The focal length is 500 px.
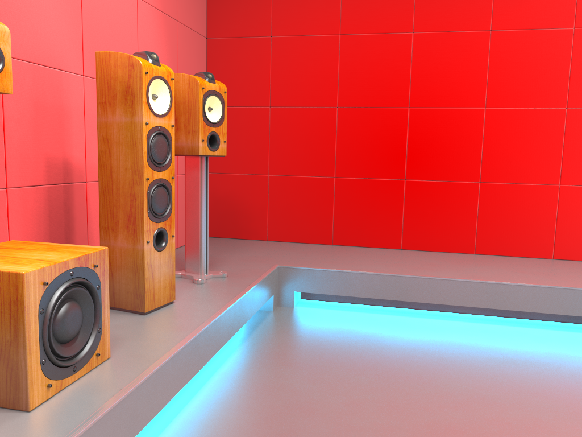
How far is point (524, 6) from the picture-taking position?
326 cm

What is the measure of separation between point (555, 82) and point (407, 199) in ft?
3.93

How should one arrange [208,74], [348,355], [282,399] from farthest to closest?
1. [208,74]
2. [348,355]
3. [282,399]

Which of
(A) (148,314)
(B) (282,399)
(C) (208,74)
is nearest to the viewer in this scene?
(B) (282,399)

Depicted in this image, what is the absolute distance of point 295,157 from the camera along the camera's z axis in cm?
371

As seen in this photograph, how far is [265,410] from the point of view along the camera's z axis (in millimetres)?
1802

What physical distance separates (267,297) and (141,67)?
4.66 ft

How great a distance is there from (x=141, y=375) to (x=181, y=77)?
153 centimetres

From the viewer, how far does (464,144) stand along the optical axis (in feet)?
11.3

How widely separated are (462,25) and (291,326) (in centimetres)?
228

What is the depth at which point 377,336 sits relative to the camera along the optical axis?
257cm

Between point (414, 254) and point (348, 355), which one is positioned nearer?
point (348, 355)

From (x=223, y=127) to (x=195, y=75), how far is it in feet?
0.93

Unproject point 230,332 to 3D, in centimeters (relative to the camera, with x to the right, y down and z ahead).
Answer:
(-26, 50, 221)

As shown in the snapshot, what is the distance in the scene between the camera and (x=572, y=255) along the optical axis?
3371mm

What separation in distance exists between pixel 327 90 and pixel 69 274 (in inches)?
103

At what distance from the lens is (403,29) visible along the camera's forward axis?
344cm

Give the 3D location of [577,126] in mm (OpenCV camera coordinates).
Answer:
(1863, -596, 3274)

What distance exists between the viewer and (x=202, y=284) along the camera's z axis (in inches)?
99.9

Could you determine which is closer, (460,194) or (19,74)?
(19,74)

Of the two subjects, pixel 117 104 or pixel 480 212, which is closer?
pixel 117 104

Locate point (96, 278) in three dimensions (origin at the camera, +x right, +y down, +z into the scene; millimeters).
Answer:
(-584, 180, 1513)

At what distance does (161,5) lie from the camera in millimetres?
3066
